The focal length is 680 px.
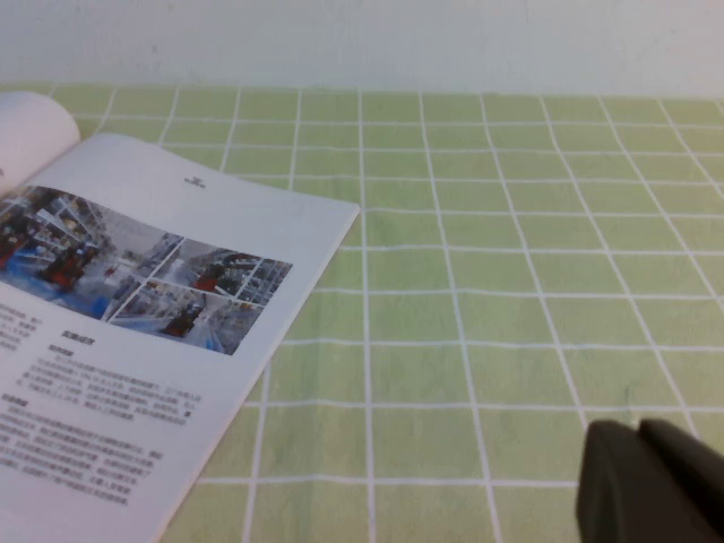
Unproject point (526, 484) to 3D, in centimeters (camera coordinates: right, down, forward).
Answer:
(7.0, 8.4, 29.2)

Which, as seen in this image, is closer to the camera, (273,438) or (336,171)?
(273,438)

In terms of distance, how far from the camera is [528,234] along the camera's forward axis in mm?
434

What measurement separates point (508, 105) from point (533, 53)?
45 mm

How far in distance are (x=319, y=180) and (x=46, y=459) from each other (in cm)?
25.6

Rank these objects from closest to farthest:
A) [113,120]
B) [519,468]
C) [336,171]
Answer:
[519,468] < [336,171] < [113,120]

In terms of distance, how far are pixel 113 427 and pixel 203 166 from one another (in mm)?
227

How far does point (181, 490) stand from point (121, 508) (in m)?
0.02

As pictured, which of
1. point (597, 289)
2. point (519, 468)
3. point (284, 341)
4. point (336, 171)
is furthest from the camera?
point (336, 171)

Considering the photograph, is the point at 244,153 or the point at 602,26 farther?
the point at 602,26

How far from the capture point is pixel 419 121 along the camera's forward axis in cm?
54.8

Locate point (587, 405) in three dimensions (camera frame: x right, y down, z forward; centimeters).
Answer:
(10.8, 5.6, 32.7)

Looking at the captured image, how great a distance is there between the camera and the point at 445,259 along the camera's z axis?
410 millimetres

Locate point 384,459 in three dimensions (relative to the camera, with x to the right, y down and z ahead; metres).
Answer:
(0.010, 0.075, 0.298)

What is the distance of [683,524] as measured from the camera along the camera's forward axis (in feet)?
0.27

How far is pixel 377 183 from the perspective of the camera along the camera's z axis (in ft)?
1.55

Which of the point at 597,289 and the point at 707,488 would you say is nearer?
the point at 707,488

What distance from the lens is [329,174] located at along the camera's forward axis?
1.577ft

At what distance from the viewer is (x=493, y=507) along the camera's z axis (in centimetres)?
28.3

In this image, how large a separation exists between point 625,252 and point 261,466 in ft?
0.85

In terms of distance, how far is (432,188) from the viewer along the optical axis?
472 millimetres

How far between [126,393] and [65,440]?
0.03 m

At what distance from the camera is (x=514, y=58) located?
1.869 feet
